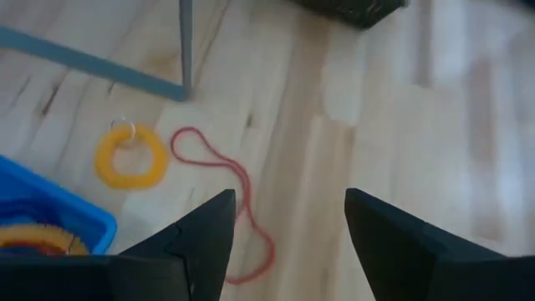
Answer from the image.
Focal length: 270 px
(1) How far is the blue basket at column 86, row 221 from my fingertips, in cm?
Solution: roughly 11.9 cm
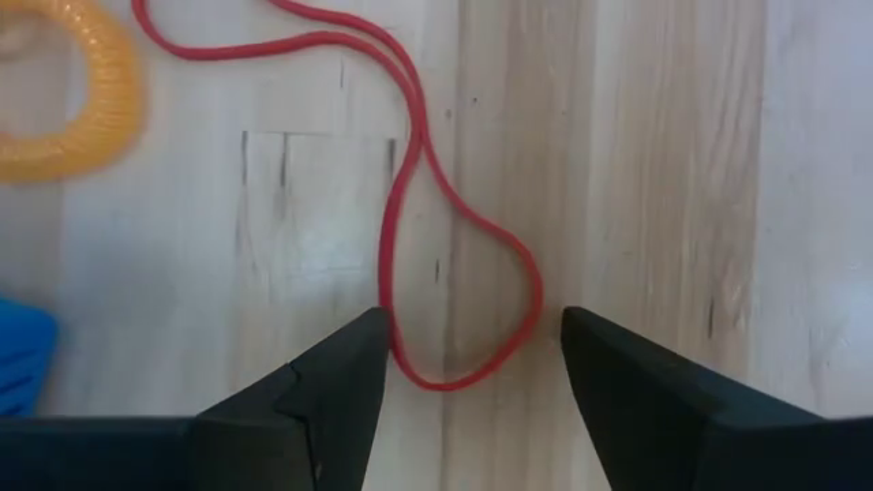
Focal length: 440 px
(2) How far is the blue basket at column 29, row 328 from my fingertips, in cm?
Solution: roughly 10.2 cm
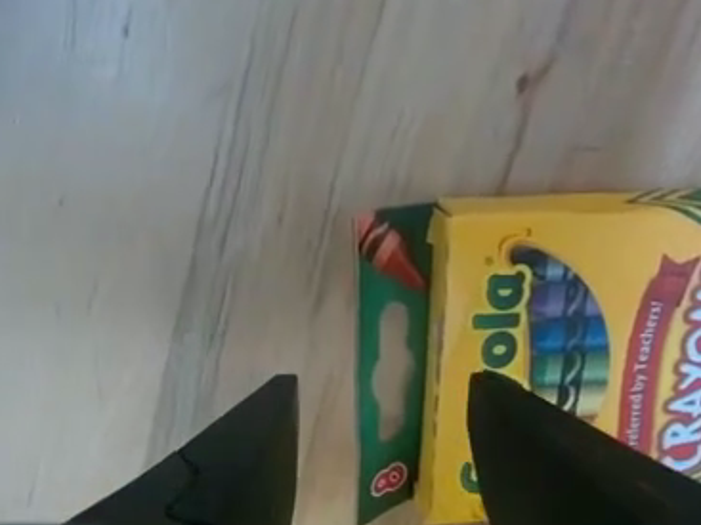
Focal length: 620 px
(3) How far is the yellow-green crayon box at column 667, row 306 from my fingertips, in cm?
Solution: roughly 6.0 cm
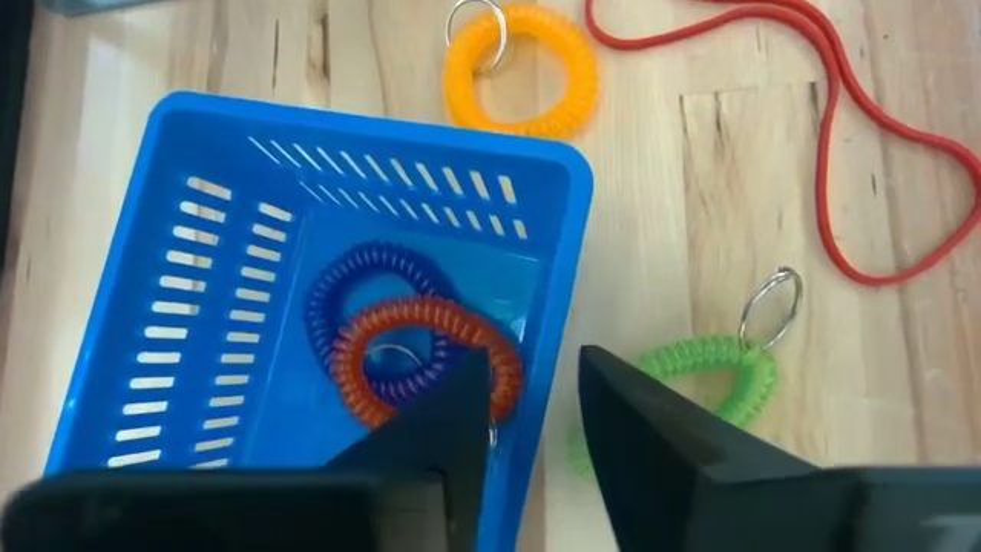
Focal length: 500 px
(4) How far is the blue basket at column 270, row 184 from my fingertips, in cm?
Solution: roughly 10.2 cm
